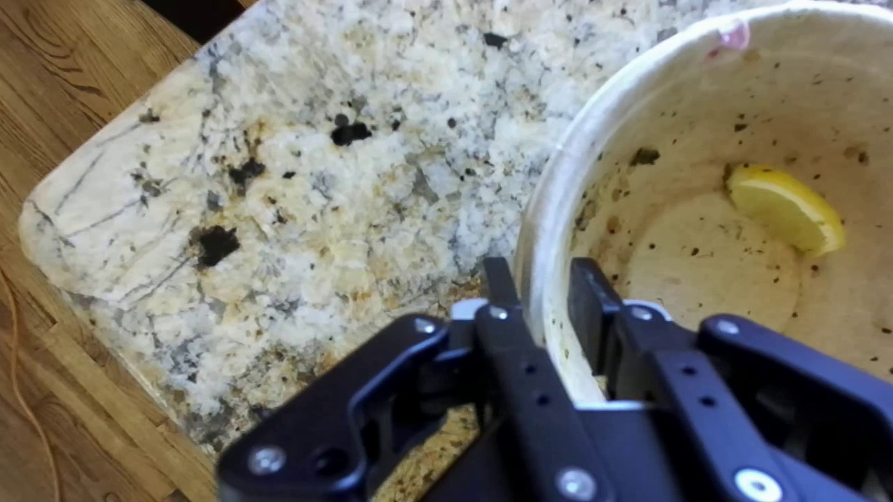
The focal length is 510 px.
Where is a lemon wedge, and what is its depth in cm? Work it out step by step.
Position in the image: (785, 208)
Edge pixels: (730, 171), (842, 245)
Size in pixels = √((842 - 730)² + (245 - 171)²) = 134 px
Physical size ≈ 5.5 cm
Depth = focal length · physical size / size in pixels = 510 · 5.5 / 134 = 20.9 cm
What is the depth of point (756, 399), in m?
0.12
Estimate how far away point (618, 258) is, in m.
0.23
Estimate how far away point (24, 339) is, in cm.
113.6
